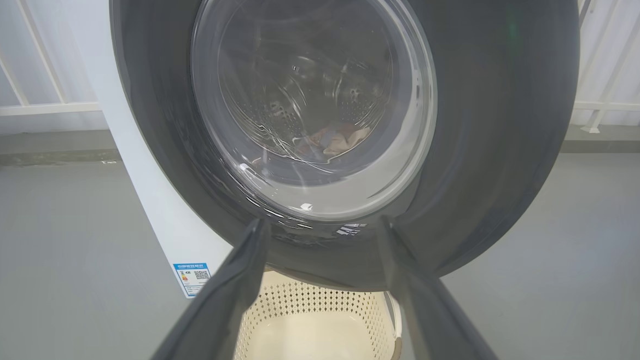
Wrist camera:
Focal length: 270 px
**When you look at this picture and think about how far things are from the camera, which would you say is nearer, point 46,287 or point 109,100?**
point 109,100

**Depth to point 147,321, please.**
about 57 cm

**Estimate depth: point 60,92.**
about 108 cm

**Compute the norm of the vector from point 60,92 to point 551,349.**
about 177 cm

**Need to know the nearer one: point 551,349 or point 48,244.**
point 551,349

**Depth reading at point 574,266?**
about 65 cm

